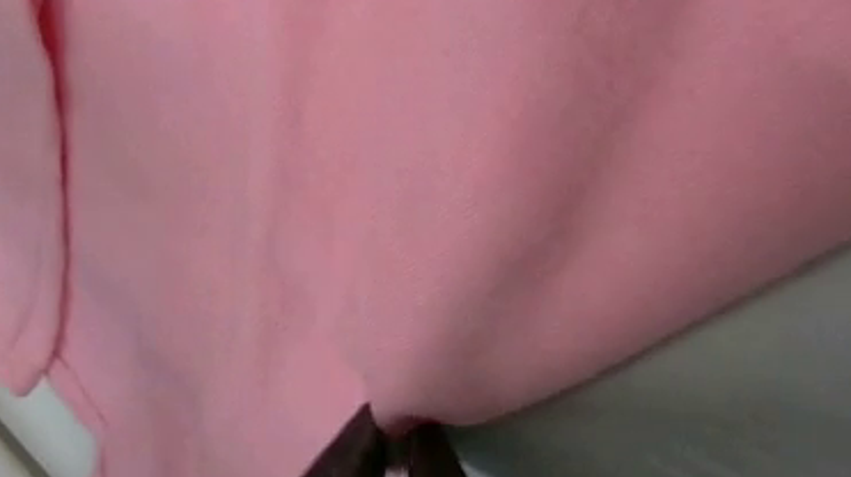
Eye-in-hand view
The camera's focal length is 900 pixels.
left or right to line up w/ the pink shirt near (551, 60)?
Going by the photo, right.

